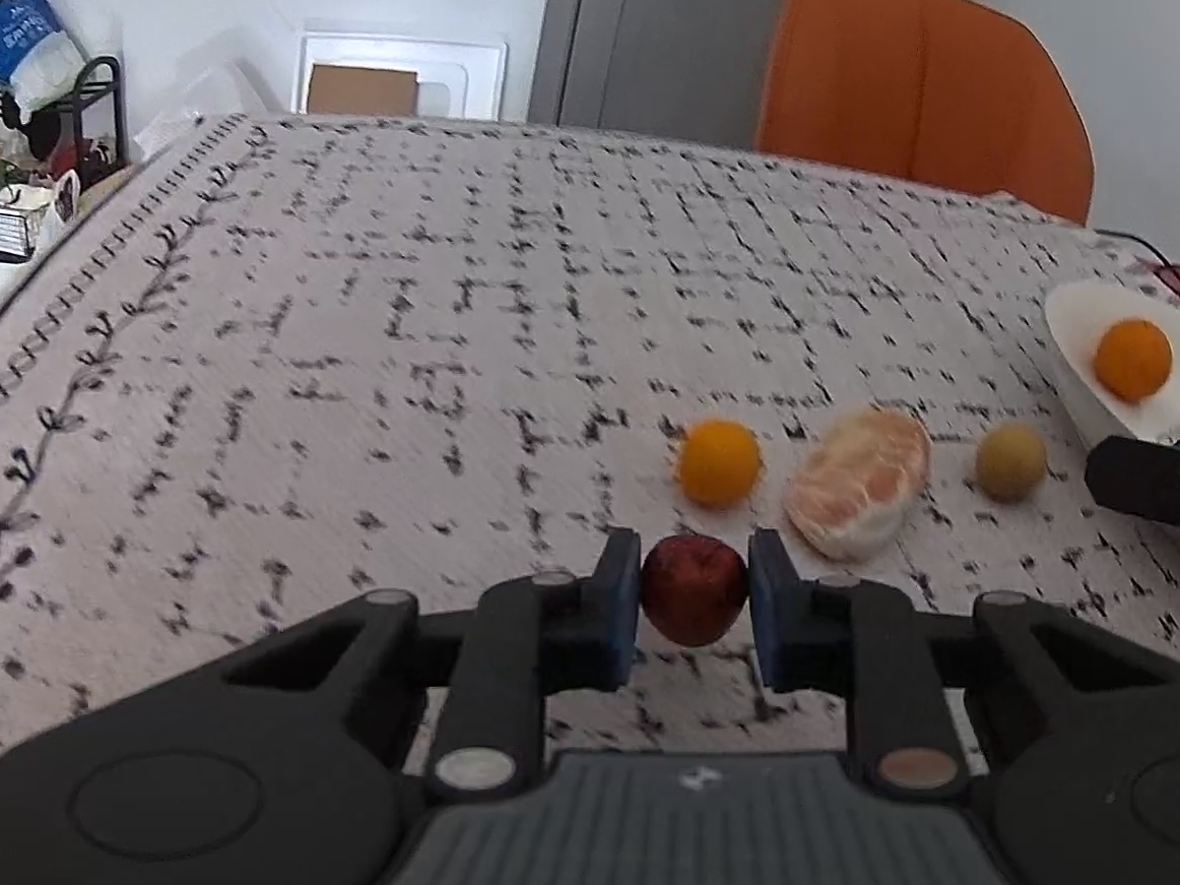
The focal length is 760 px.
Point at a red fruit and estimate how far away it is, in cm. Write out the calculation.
Pixel: (695, 590)
Endpoints: (665, 637), (717, 539)
Size in the image = sqrt((717 - 665)^2 + (637 - 539)^2) = 111 px
Actual size ≈ 2.0 cm
Depth = focal length * actual size / size in the image = 760 * 2.0 / 111 = 13.7 cm
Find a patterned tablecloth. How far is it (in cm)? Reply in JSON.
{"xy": [400, 321], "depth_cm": 25.2}
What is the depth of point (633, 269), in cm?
32.0
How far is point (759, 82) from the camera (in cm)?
168.3
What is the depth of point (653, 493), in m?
0.218
